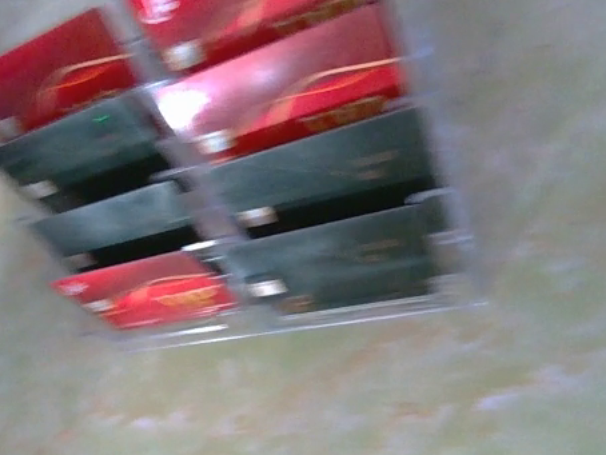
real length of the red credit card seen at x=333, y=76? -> 0.085 meters.
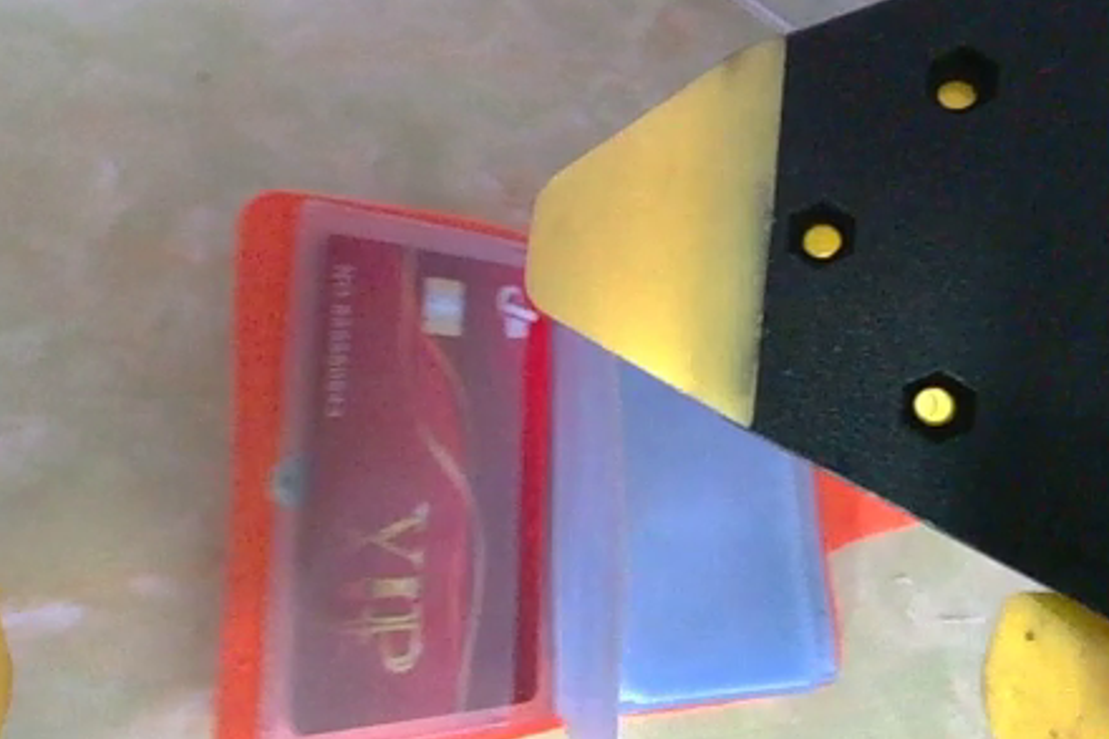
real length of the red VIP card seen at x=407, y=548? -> 0.084 meters.
